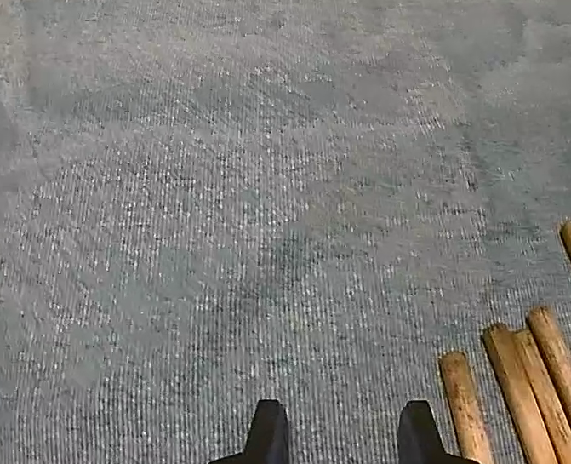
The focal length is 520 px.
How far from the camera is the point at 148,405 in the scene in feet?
0.410

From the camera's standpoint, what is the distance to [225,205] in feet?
0.515

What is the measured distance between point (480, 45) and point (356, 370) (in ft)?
0.506

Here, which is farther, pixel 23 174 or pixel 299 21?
pixel 299 21

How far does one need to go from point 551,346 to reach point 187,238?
0.109m

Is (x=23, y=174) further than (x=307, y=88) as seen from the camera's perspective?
No

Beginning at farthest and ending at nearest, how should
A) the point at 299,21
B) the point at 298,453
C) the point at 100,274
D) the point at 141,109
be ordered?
the point at 299,21 > the point at 141,109 > the point at 100,274 > the point at 298,453

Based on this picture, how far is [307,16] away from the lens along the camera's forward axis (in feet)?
0.685

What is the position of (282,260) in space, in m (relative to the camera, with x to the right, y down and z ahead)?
(-0.001, 0.008, 0.148)

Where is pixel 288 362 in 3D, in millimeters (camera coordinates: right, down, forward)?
(1, 33, 132)

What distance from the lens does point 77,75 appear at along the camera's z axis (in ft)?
0.618

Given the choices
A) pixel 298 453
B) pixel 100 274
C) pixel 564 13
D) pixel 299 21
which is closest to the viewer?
pixel 298 453

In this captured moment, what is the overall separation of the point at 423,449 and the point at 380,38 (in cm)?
16.4

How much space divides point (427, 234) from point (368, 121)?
4.8 centimetres

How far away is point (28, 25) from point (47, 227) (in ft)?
0.393

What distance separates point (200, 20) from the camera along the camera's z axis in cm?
20.7

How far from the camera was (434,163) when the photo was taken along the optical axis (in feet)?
0.552

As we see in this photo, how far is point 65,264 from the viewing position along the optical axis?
0.146m

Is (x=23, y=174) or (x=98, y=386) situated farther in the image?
(x=23, y=174)

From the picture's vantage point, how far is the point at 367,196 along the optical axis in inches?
6.30

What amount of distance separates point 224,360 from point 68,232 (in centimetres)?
6.4

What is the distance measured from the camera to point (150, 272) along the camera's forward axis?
14.5 centimetres

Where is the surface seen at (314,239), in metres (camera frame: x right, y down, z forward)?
(0.008, 0.002, 0.151)
